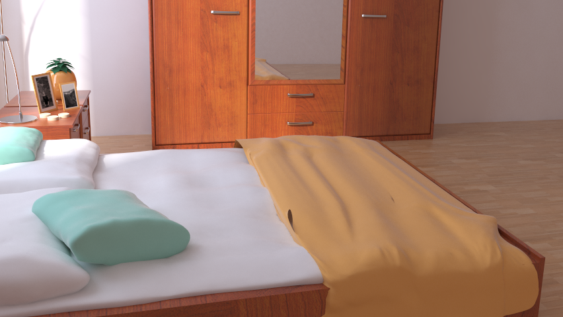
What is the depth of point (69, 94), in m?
2.978
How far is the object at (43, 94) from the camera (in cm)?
291.0
